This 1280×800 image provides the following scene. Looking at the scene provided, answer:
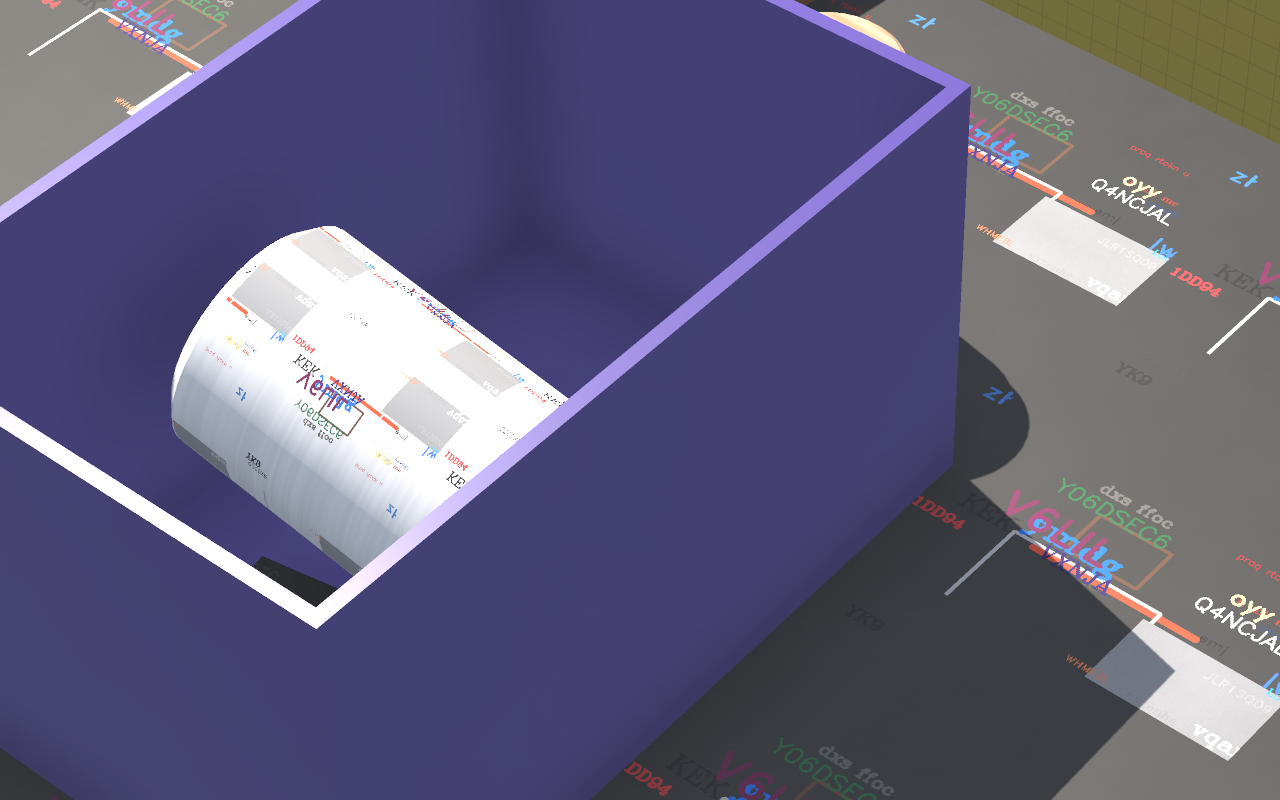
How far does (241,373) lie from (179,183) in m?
0.076

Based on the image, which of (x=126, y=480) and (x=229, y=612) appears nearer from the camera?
(x=229, y=612)

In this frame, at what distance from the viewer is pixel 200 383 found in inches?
44.02

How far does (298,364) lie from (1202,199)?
1.318 ft

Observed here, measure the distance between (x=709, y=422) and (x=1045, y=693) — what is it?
0.163 metres

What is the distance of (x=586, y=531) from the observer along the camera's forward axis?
1.054 m

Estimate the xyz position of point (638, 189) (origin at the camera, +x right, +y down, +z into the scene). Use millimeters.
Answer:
(-1, -75, 1263)

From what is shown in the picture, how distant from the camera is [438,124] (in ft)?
4.095

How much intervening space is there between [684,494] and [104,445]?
0.211 m

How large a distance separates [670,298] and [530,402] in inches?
7.55

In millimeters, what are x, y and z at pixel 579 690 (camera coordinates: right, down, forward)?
(-19, 90, 1095)

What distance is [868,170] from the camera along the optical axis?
43.04 inches

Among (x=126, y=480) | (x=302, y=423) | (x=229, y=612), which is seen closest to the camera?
(x=229, y=612)

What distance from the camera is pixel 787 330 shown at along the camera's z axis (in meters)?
1.098

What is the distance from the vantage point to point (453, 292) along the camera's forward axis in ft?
4.278

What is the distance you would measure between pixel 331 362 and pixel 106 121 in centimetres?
32.4

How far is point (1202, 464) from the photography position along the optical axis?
123.6 centimetres

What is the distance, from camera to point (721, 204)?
48.62 inches

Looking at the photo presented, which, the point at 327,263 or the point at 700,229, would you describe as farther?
the point at 700,229

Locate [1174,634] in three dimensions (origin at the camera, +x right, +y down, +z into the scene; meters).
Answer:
(0.178, 0.078, 1.179)

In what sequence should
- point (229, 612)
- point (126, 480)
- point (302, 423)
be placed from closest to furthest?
point (229, 612), point (302, 423), point (126, 480)

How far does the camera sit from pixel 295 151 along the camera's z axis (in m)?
1.189

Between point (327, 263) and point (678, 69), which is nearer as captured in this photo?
point (327, 263)
